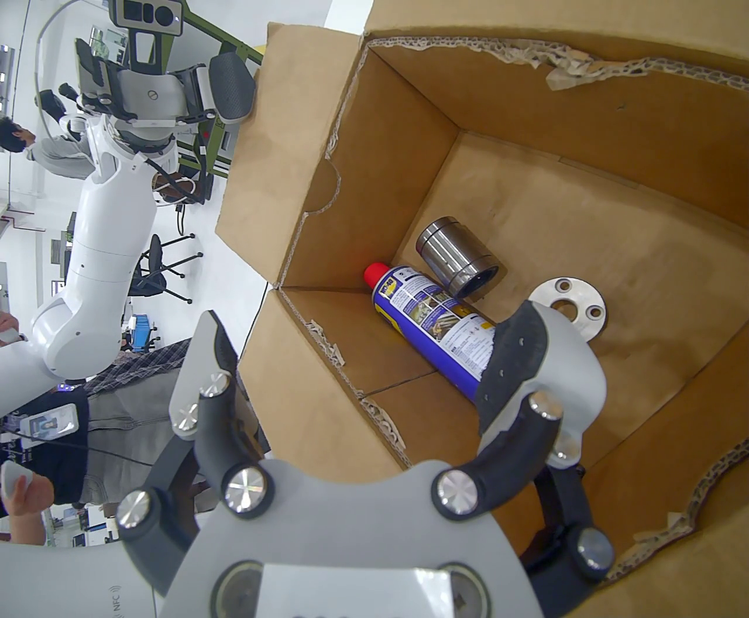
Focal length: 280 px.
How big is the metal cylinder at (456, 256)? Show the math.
Actual size ≈ 8.3 cm
Endpoints: (428, 226), (482, 285)
Apparent size = √((482 - 428)² + (285 - 226)²) = 80 px
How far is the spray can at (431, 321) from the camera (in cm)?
27.1
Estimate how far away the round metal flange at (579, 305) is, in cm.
20.6
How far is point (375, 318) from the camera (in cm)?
31.8
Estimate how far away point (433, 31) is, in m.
0.154
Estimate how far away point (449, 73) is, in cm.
18.4
